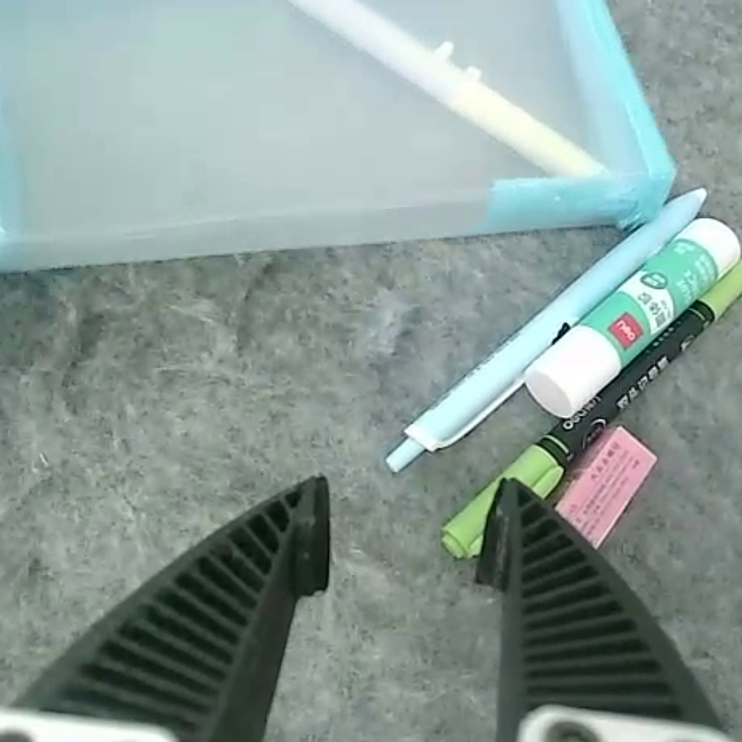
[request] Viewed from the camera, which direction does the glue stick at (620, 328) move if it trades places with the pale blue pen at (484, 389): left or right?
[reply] left
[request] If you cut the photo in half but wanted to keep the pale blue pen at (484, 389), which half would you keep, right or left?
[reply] right
